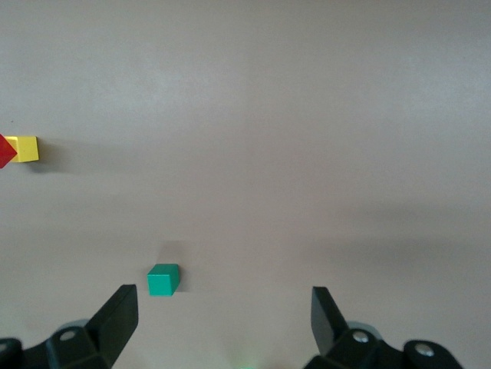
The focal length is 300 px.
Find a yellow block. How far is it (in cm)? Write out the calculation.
Location: (27, 149)
Edges: (22, 136), (22, 162)
Span in the image = 162 − 136 = 26 px
Actual span ≈ 5.2 cm
Depth = focal length × actual span / span in the image = 300 × 5.2 / 26 = 60.0 cm
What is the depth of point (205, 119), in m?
0.580
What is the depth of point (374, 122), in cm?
55.6
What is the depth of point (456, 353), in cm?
63.0
